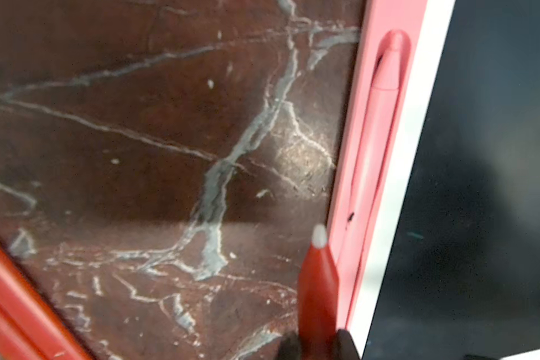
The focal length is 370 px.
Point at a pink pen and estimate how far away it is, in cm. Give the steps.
Pixel: (384, 90)
Edges: (353, 240), (397, 30)
Span in the image = sqrt((397 - 353)**2 + (240 - 30)**2) = 215 px
Real span ~ 6.6 cm
Distance from the camera = focal length * real span / span in the image = 370 * 6.6 / 215 = 11.4 cm
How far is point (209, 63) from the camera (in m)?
0.10
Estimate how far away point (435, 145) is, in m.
0.12
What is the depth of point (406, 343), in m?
0.16
